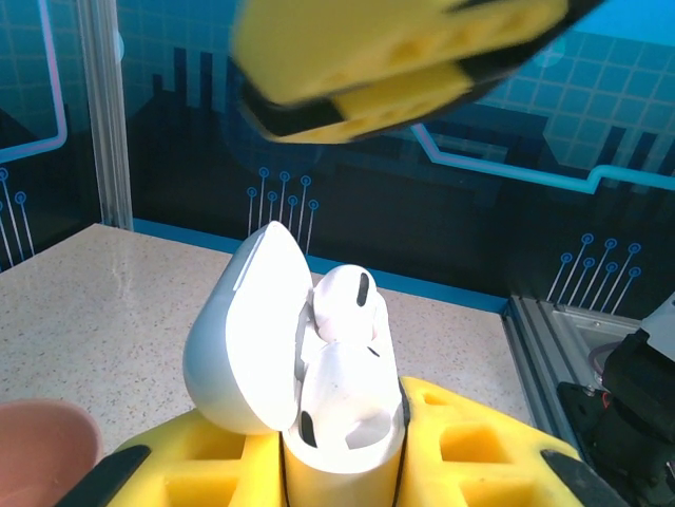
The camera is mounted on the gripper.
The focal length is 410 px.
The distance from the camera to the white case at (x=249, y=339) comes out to 63 millimetres.
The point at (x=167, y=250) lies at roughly 670 millimetres from the camera.
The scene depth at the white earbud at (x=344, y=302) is 83 millimetres.
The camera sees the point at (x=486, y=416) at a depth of 71 millimetres.
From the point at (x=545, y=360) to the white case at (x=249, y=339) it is 599 millimetres.
